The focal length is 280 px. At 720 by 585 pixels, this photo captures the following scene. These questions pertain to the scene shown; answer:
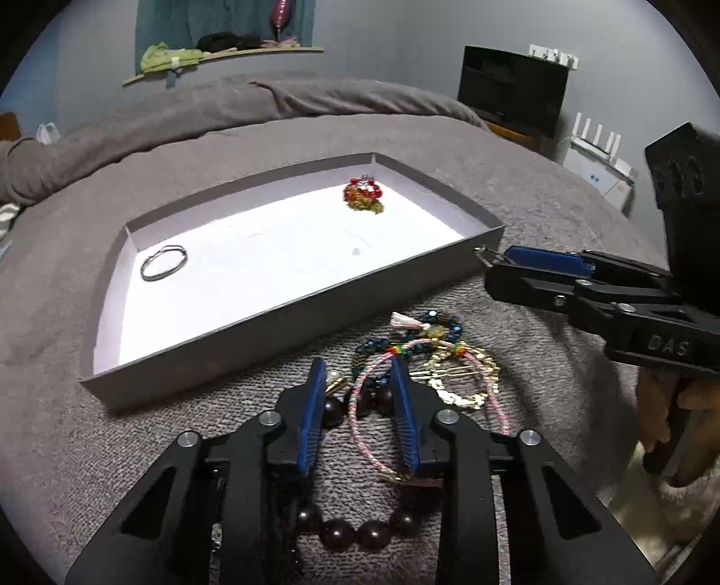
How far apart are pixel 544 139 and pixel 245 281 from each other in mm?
1661

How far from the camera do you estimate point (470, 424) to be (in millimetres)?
72

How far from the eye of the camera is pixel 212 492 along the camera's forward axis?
0.061m

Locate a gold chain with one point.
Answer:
(459, 383)

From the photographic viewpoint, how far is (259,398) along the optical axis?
0.121 meters

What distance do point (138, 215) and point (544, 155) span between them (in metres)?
1.730

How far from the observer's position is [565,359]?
0.151 m

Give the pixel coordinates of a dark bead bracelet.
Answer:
[360, 533]

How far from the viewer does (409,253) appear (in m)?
0.210

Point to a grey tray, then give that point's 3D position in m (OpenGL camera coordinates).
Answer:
[288, 311], at (-0.031, -0.006, -0.119)

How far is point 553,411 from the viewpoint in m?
0.124

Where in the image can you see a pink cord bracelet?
(360, 428)

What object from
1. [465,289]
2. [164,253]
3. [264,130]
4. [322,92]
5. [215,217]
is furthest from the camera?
[322,92]

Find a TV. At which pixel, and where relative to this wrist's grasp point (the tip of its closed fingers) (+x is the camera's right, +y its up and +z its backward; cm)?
(513,90), offset (84.0, 116.5, -89.0)

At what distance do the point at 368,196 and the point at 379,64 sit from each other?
2561 mm

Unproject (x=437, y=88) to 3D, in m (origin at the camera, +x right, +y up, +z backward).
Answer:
(0.563, 1.516, -1.533)

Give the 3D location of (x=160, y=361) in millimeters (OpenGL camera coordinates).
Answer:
(-87, -28, -97)

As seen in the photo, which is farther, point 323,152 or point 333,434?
point 323,152

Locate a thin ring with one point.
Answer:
[163, 269]

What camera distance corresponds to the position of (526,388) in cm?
13.2

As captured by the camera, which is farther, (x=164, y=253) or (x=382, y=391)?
(x=164, y=253)

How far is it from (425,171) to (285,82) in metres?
0.586

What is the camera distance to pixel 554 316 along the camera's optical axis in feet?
0.557
